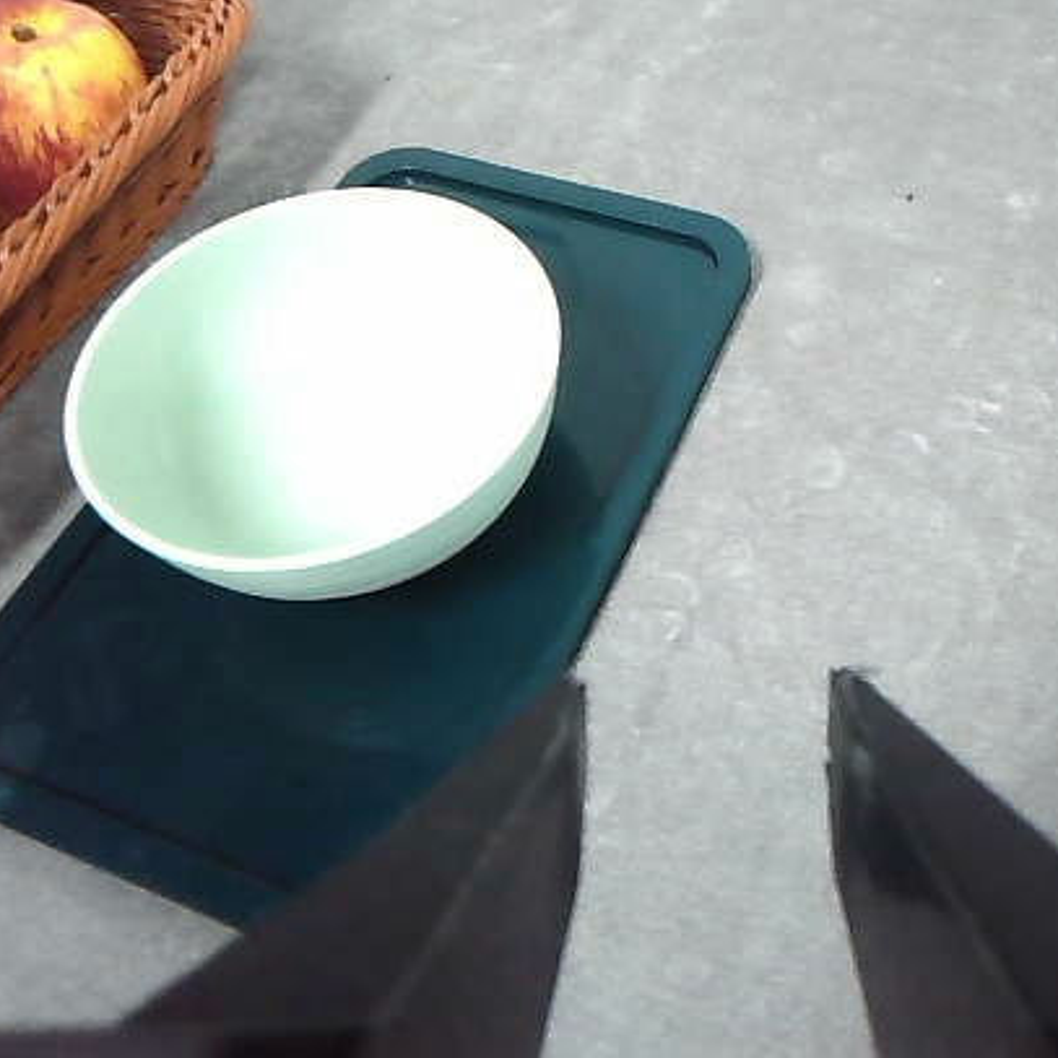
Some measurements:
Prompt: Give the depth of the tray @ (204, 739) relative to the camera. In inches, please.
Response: about 12.8 inches

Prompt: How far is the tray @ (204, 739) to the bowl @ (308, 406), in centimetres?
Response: about 10.4 centimetres

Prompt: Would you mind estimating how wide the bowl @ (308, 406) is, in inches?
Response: about 4.9 inches

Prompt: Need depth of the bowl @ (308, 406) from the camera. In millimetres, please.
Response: about 371 millimetres

